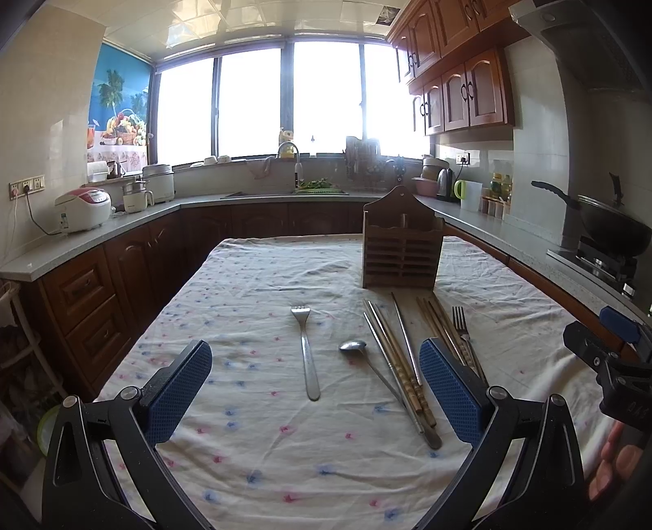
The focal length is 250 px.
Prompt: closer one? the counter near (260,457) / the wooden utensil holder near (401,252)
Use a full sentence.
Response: In this photo, of the counter near (260,457) and the wooden utensil holder near (401,252), the one closer to the camera is the counter.

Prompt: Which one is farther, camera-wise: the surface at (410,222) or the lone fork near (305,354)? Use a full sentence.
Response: Seen from the camera, of the surface at (410,222) and the lone fork near (305,354) the further one is the surface at (410,222).

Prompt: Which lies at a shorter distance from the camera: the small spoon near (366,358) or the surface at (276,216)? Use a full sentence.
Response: Of the small spoon near (366,358) and the surface at (276,216), the lower depth value goes to the small spoon near (366,358).

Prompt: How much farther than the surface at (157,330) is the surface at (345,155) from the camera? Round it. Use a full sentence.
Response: Measured from the camera, the surface at (345,155) sits behind the surface at (157,330) by 1.39 metres.

